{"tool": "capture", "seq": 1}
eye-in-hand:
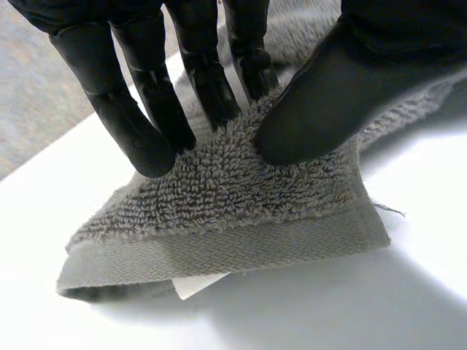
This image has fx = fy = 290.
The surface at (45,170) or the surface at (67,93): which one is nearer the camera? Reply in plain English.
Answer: Of the surface at (45,170) and the surface at (67,93), the lower depth value goes to the surface at (45,170).
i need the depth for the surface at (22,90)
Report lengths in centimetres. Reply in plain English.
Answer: The distance from the camera to the surface at (22,90) is 52.5 centimetres.
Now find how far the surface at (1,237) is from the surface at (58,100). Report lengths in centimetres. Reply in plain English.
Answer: Between the surface at (58,100) and the surface at (1,237), the distance is 32.8 centimetres.
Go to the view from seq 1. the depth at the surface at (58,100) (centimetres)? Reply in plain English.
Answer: The depth of the surface at (58,100) is 55.5 centimetres.
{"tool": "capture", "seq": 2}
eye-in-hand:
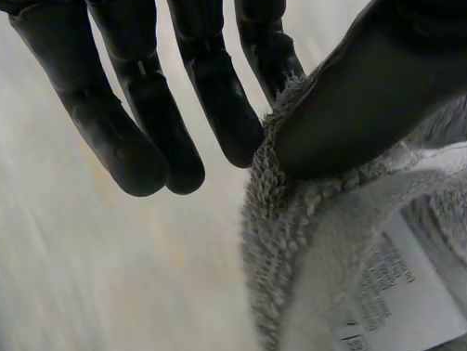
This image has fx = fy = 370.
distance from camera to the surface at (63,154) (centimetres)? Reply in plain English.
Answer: The picture puts the surface at (63,154) at a depth of 54.6 centimetres.
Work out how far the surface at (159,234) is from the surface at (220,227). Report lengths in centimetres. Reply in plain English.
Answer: The estimated distance from the surface at (220,227) to the surface at (159,234) is 8.9 centimetres.
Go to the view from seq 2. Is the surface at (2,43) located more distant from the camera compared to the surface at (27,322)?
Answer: yep
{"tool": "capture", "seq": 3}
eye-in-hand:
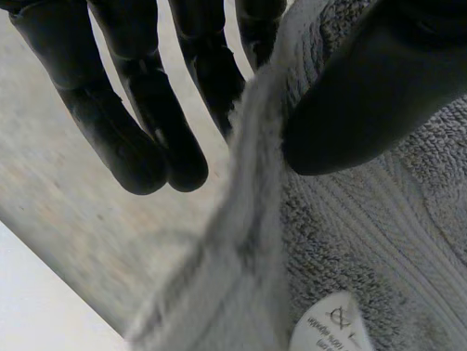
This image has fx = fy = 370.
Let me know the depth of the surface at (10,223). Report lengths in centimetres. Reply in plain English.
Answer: The surface at (10,223) appears at a camera distance of 63.0 centimetres.
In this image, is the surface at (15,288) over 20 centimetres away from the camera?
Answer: yep
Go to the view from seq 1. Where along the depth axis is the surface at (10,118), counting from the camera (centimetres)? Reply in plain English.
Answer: The depth of the surface at (10,118) is 53.3 centimetres.
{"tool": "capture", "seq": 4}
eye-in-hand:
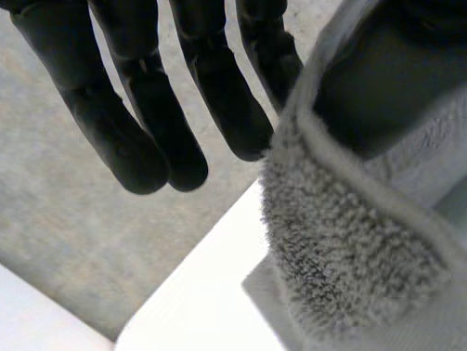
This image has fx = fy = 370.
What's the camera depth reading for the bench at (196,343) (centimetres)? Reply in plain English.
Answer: The camera depth at the bench at (196,343) is 42.9 centimetres.
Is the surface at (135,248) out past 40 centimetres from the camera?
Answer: yep
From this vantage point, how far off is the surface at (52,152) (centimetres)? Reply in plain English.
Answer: From the look of it, the surface at (52,152) is 63.5 centimetres from the camera.
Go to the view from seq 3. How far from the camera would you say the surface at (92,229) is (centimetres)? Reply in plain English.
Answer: The distance from the camera to the surface at (92,229) is 64.1 centimetres.
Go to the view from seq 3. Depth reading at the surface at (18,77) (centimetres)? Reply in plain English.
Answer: The distance from the camera to the surface at (18,77) is 63.4 centimetres.
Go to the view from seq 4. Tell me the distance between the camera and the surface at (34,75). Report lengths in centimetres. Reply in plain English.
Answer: From where the picture was taken, the surface at (34,75) is about 61.9 centimetres away.
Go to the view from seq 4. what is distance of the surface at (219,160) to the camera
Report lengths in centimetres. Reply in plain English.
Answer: Relative to the camera, the surface at (219,160) sits at a depth of 70.8 centimetres.
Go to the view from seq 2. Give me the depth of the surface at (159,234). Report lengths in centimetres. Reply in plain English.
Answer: The surface at (159,234) is at a depth of 52.7 centimetres.
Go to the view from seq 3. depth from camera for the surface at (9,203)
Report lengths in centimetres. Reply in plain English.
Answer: In camera coordinates, the surface at (9,203) has a depth of 63.2 centimetres.
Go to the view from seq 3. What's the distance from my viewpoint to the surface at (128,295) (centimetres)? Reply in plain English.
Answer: The z-distance from the camera to the surface at (128,295) is 64.2 centimetres.
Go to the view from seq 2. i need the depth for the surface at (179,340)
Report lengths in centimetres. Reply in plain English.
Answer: The depth of the surface at (179,340) is 49.3 centimetres.
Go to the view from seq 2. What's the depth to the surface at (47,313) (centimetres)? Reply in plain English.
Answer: Seen from the camera, the surface at (47,313) lies at a depth of 49.7 centimetres.
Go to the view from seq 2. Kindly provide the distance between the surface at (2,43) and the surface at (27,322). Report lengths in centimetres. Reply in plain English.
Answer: The direct distance between the surface at (2,43) and the surface at (27,322) works out to 41.7 centimetres.
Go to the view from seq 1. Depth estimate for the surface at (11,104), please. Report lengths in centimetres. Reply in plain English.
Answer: The depth of the surface at (11,104) is 52.6 centimetres.
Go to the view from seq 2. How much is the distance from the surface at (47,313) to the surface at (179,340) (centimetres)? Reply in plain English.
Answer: A string stretched from the surface at (47,313) to the surface at (179,340) would measure 18.6 centimetres.
